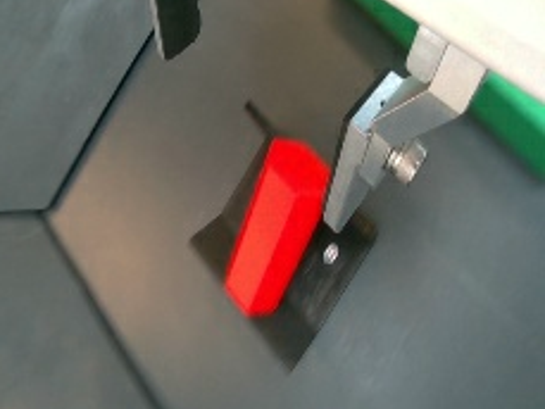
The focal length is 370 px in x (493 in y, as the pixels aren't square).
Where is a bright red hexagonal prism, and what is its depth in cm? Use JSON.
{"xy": [274, 229], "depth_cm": 25.8}
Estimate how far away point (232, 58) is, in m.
0.383
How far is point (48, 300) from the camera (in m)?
0.386
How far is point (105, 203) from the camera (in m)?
0.412
